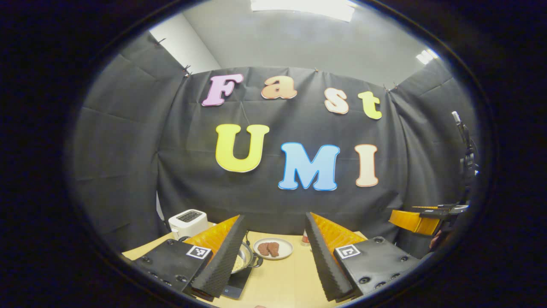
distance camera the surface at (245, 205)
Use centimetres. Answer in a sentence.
The surface at (245, 205) lies at roughly 78.7 cm from the camera.
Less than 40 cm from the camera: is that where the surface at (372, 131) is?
no
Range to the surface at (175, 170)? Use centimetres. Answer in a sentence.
From the lens, the surface at (175, 170) is about 81.0 cm away.
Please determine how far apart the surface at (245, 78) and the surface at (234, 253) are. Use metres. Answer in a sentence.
The segment joining the surface at (245, 78) and the surface at (234, 253) has a length of 1.247 m.
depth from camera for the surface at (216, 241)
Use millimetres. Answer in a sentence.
The surface at (216, 241) is at a depth of 83 mm.
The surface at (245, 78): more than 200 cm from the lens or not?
no
